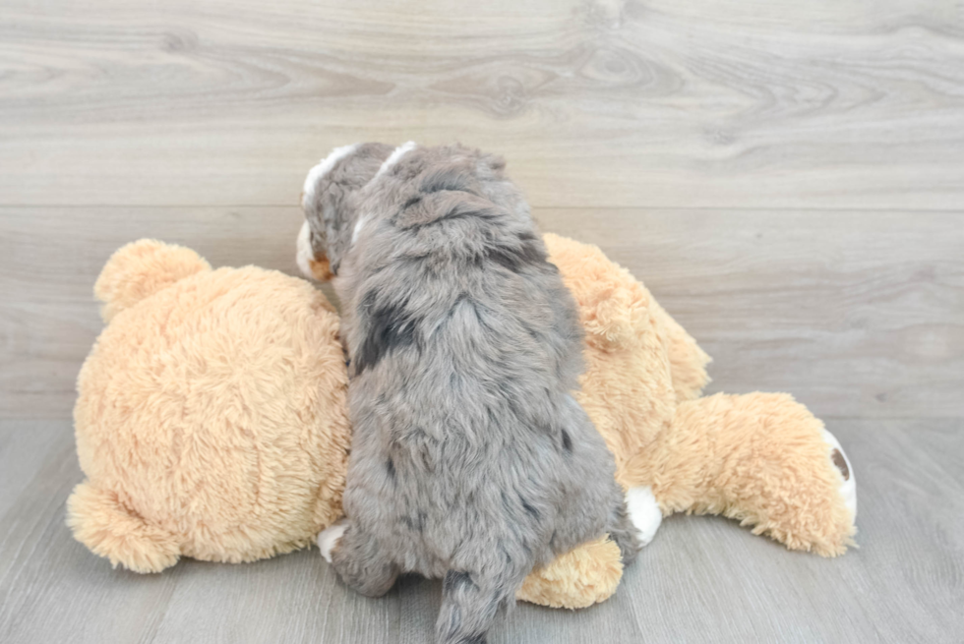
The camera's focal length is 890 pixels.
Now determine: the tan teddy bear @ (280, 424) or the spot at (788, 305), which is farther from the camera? the spot at (788, 305)
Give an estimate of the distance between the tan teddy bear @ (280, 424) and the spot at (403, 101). 35.7 cm
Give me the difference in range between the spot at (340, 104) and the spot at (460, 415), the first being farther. 23.0 cm
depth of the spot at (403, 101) 91.6 cm
